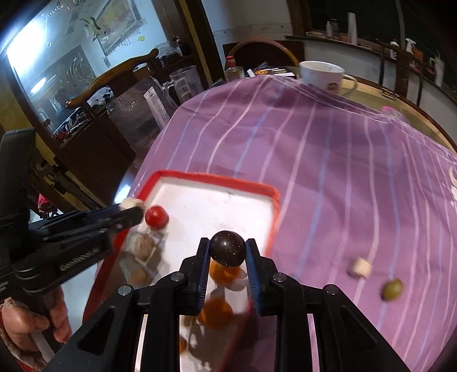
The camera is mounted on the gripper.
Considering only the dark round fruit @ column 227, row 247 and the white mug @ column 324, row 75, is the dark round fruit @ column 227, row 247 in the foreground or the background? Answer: the foreground
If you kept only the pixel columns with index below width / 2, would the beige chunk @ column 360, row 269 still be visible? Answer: no
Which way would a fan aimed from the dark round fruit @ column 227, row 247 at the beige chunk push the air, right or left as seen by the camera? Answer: right
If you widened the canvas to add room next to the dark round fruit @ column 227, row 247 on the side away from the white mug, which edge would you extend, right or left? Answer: left
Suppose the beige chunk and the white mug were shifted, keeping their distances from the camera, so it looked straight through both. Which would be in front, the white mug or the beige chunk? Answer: the beige chunk
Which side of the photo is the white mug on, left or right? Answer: right
